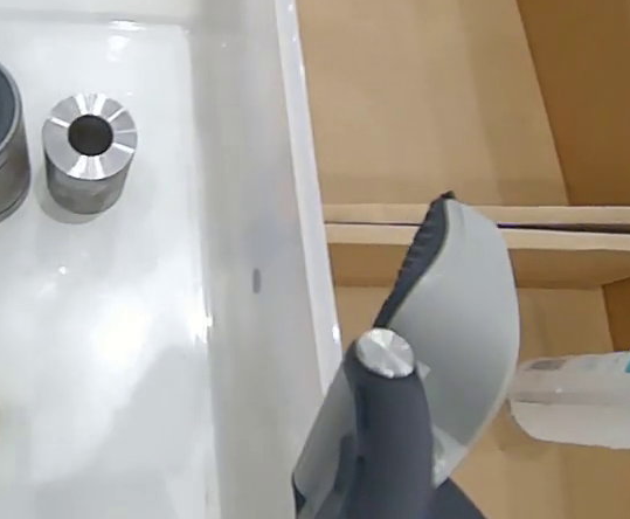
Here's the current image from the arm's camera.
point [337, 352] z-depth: 18 cm
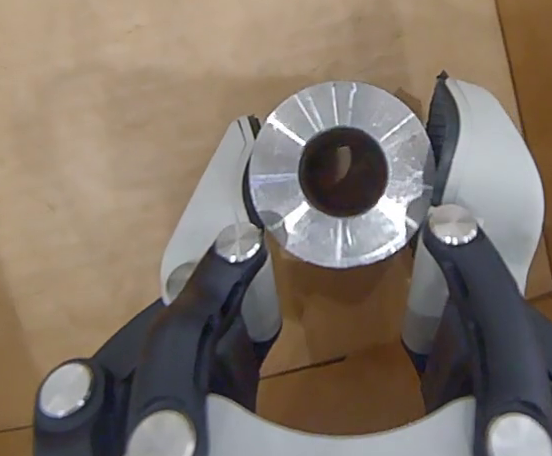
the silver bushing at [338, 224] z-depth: 10 cm
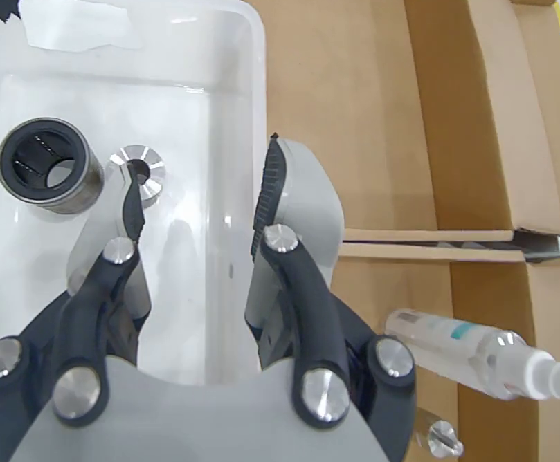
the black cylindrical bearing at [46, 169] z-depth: 21 cm
